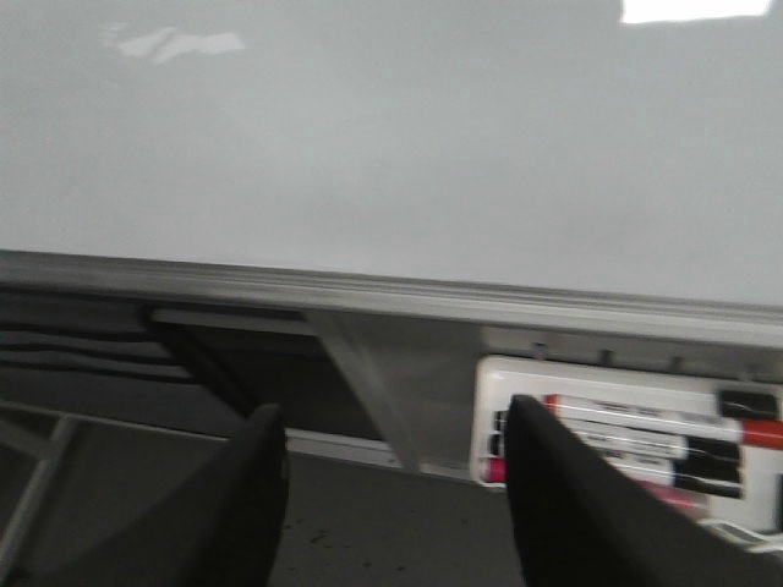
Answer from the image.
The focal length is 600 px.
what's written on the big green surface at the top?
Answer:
the big surface at the top is white or pale grey, not green, and no writing shows on it.
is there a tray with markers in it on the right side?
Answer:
yes, a white one
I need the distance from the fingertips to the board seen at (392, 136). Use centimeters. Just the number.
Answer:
16.2
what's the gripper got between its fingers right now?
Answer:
nothing, it looks empty
